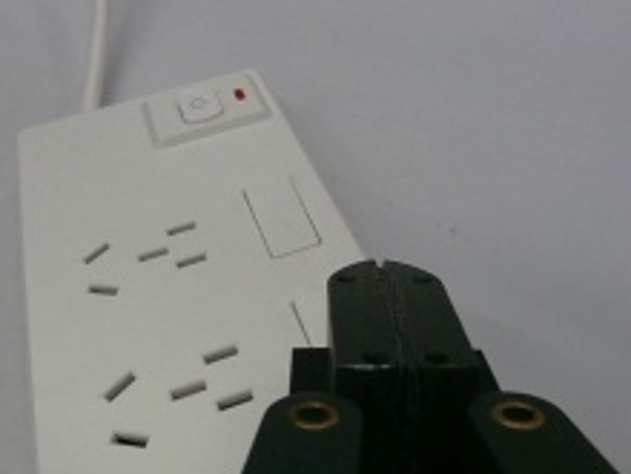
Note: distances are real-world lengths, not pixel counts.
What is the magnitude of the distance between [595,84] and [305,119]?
0.369ft

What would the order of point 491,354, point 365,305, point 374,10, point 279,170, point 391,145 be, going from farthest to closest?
1. point 374,10
2. point 391,145
3. point 279,170
4. point 491,354
5. point 365,305

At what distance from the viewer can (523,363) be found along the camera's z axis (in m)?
0.161

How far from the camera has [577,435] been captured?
0.066 m

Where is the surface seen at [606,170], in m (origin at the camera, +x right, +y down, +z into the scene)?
(0.097, -0.022, 0.208)

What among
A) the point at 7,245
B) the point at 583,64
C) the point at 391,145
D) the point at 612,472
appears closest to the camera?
the point at 612,472

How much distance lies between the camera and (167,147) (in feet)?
0.643

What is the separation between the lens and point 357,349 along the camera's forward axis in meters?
0.081

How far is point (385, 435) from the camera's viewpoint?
77 mm

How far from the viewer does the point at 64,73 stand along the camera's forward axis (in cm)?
27.8

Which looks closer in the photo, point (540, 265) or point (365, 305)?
point (365, 305)

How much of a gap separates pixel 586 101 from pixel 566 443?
0.654ft

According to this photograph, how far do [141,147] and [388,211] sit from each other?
3.16 inches

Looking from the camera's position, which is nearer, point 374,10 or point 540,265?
point 540,265

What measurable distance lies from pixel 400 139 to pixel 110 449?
147 mm

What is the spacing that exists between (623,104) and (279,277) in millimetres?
156

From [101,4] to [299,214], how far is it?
0.609 ft

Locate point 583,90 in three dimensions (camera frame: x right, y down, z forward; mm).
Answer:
(102, -56, 239)

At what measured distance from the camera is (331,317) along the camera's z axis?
90 mm

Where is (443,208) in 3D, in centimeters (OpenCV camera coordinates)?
(4.1, -0.9, 20.2)

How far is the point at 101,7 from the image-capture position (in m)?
0.292

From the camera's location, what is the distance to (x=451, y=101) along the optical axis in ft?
0.792

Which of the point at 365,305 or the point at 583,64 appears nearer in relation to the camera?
the point at 365,305
